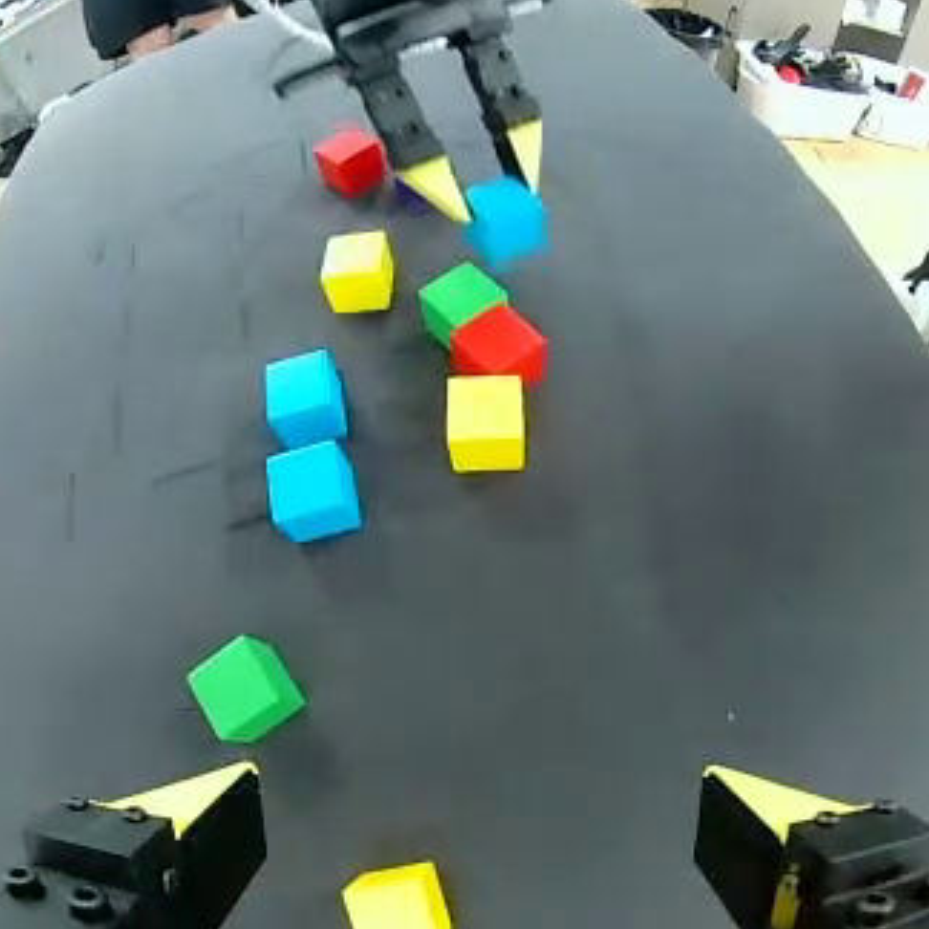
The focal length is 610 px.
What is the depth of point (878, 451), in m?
0.25
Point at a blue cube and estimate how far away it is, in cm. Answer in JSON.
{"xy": [313, 477], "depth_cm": 23.5}
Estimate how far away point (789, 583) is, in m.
0.24
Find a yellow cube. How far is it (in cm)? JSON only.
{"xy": [397, 907], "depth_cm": 18.4}
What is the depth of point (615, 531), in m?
0.25
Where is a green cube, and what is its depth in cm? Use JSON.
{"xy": [242, 686], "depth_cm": 21.2}
